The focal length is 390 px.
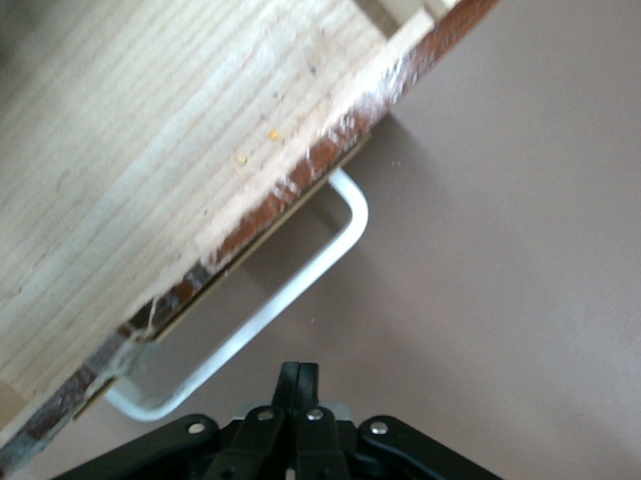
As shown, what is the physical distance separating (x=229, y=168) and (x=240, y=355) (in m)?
0.203

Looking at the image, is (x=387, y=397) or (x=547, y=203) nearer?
(x=547, y=203)

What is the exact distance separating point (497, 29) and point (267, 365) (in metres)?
0.334

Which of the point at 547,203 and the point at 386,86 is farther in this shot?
the point at 547,203

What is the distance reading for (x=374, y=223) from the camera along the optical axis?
1.062 ft

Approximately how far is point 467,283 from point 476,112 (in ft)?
0.456

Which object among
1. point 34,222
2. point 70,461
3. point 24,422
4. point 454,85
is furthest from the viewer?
point 70,461

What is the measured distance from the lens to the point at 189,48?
0.196m

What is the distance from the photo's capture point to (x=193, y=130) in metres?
0.204

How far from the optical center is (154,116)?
0.203 metres

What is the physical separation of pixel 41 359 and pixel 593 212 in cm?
40.9

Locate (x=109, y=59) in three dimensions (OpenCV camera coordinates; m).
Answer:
(-0.110, -0.096, 0.198)

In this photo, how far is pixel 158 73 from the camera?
0.199 meters

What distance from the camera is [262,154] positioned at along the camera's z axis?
0.205 m

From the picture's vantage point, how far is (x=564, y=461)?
0.348 metres

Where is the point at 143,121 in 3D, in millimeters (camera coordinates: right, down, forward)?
(-95, -65, 204)

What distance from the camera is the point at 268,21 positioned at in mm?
192
